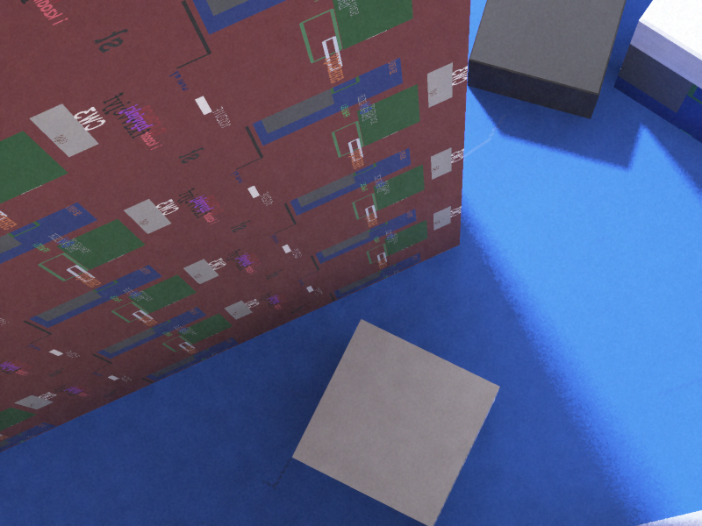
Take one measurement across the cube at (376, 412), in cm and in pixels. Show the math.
Real size: about 3.7 cm
Endpoints: (326, 387), (466, 457)
Size in pixels = sqrt((466 - 326)^2 + (457 - 387)^2) = 157 px
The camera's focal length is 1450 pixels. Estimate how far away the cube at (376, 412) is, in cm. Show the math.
Distance = focal length * real size / size in pixels = 1450 * 3.7 / 157 = 34.2 cm
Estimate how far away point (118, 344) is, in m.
0.32
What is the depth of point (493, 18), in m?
0.38
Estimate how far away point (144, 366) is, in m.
0.36
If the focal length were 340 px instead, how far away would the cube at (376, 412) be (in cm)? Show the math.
Distance = focal length * real size / size in pixels = 340 * 3.7 / 157 = 8.0 cm
